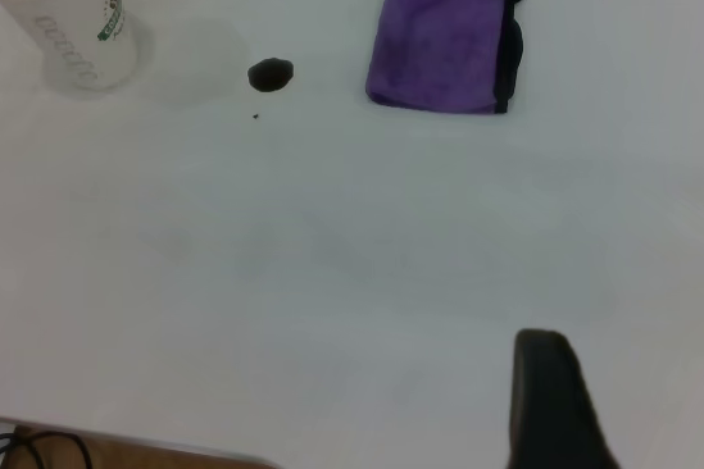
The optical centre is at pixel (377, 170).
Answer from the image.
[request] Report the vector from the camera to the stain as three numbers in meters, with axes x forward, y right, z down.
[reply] (0.609, -0.083, -0.075)
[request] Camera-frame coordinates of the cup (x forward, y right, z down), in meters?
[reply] (0.517, -0.206, -0.110)
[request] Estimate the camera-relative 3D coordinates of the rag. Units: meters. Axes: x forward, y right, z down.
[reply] (0.599, 0.047, -0.094)
